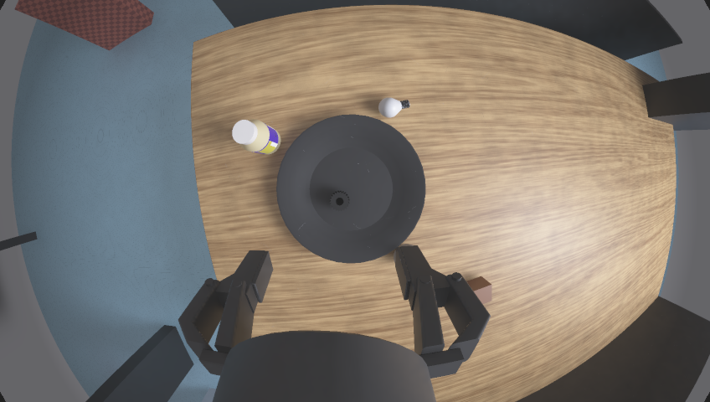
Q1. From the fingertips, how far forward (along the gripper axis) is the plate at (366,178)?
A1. 10.2 in

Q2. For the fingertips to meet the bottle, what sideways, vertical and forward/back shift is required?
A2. 4.1 in left, 1.4 in up and 7.7 in forward

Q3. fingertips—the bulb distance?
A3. 11.2 in

